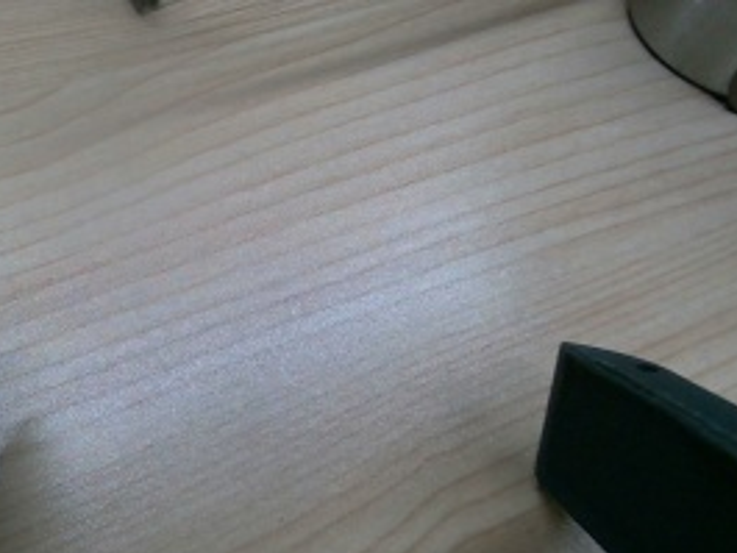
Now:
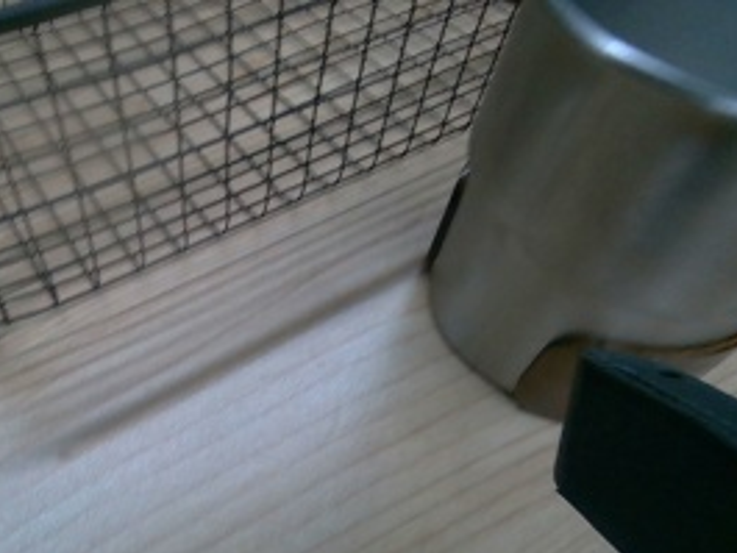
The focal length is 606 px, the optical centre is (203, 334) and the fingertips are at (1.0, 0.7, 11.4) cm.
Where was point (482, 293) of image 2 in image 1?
out of view
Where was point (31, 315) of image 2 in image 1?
out of view
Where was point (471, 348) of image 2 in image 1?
[674, 53]
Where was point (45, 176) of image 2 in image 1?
out of view
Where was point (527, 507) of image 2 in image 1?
[731, 191]
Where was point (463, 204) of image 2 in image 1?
out of view
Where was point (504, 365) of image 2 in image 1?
[713, 67]
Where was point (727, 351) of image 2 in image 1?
out of view
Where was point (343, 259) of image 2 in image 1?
out of view
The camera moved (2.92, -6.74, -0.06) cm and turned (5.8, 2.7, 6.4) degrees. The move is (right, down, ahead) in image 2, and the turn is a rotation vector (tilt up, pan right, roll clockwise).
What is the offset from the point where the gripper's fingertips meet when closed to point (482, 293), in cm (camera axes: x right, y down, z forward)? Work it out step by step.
Match in image 1: out of view, so can't triangulate
Depth ≈ 13.5 cm
Right of the camera = (x − centre x) × depth / focal length = (482 − 203) × 13.5 / 606 = 6.2 cm
Down from the camera = (y − centre y) × depth / focal length = (293 − 334) × 13.5 / 606 = -0.9 cm
From the fingertips = (right, down, depth) − fingertips = (6.2, -0.9, 13.5) − (1.0, 0.7, 11.4) = (5.2, -1.6, 2.1) cm
Is that point where the fingertips would close? no
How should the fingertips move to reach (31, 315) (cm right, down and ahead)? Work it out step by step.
Match in image 1: out of view, so can't triangulate
Depth ≈ 16.5 cm
Right of the camera = (x − centre x) × depth / focal length = (31 − 203) × 16.5 / 606 = -4.7 cm
Down from the camera = (y − centre y) × depth / focal length = (315 − 334) × 16.5 / 606 = -0.5 cm
From the fingertips = (right, down, depth) − fingertips = (-4.7, -0.5, 16.5) − (1.0, 0.7, 11.4) = (-5.7, -1.2, 5.1) cm
Is that point where the fingertips would close? no
